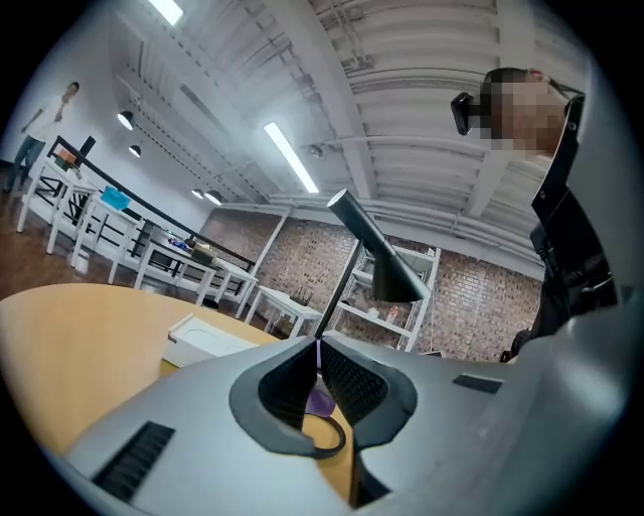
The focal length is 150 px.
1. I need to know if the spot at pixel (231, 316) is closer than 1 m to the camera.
No.
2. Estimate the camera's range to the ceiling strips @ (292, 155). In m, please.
That's 1.660 m.
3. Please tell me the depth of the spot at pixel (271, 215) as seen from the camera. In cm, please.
The camera is 378.0 cm from the spot at pixel (271, 215).
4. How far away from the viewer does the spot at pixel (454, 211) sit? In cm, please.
I'd say 189.7 cm.
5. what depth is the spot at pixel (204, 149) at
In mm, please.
2676 mm from the camera.
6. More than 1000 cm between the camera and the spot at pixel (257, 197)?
No.
